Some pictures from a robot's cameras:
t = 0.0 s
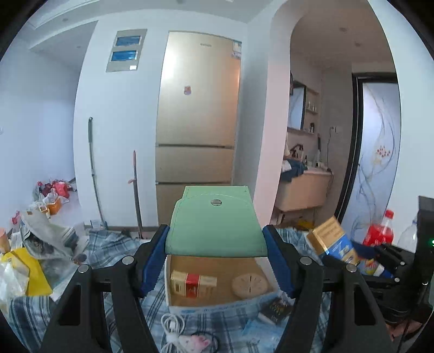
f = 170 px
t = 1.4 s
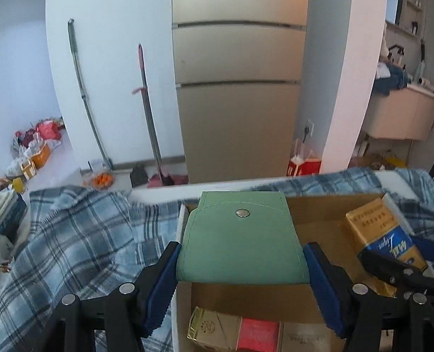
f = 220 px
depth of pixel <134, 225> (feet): 0.8
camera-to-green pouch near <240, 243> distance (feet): 0.4
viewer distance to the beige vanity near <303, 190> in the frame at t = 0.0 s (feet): 4.9
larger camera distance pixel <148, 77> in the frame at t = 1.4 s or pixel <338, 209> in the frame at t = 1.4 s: pixel <148, 77> in the frame at t = 1.4 s
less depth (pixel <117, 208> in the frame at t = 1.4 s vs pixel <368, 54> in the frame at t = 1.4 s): pixel <117, 208> in the frame at t = 1.4 s
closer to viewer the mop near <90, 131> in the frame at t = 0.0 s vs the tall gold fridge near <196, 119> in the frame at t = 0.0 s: tall gold fridge
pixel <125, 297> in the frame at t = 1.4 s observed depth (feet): 0.2
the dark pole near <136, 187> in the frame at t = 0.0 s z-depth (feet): 3.9
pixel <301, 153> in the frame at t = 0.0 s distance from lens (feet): 5.7
